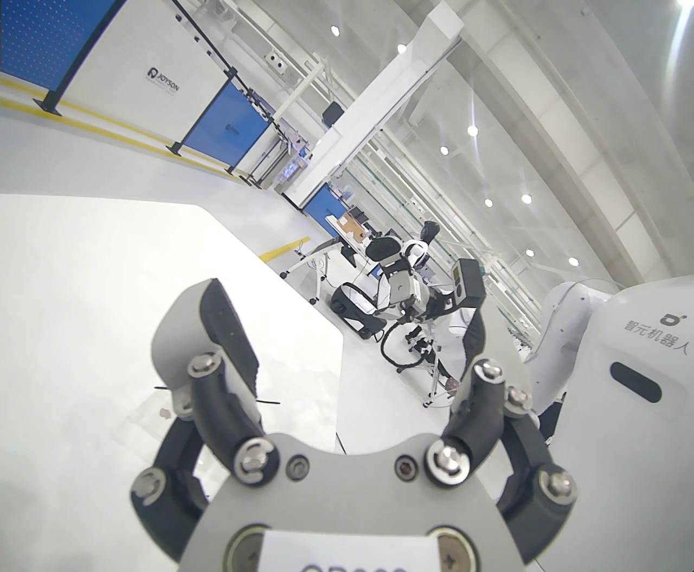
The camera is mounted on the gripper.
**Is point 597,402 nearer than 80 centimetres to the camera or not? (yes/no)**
Yes

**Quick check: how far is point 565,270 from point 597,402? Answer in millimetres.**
Roughly 6208 millimetres.

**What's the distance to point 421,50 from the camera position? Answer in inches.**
It's about 125.7 inches away.

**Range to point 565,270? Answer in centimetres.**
It's 507.7 centimetres away.

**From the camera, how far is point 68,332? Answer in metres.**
Roughly 0.253 metres.

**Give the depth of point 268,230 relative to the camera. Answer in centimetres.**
Close to 348.4 centimetres.

